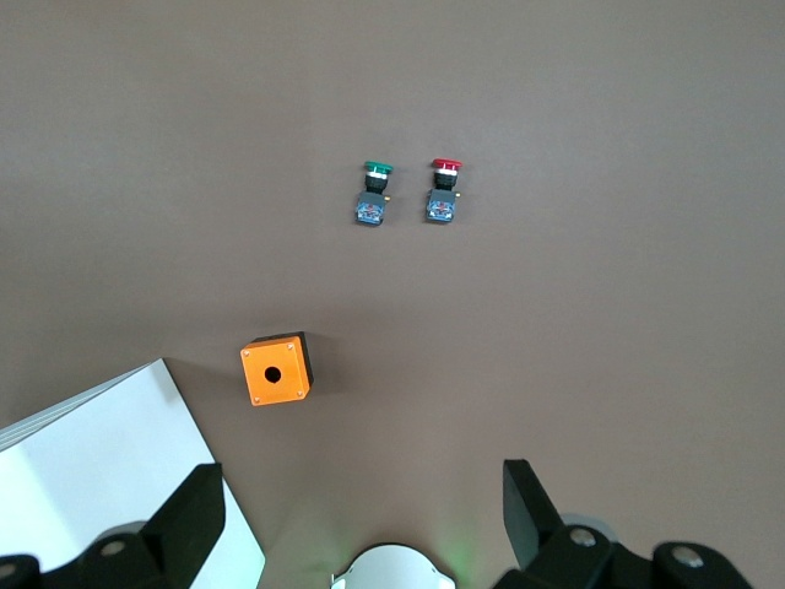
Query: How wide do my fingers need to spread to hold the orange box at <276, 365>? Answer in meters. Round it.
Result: 0.08 meters
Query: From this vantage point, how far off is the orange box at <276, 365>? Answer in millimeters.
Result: 612 millimeters
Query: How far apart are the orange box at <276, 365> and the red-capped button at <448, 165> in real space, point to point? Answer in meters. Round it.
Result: 0.34 meters
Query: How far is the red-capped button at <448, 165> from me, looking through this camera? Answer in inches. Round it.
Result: 24 inches
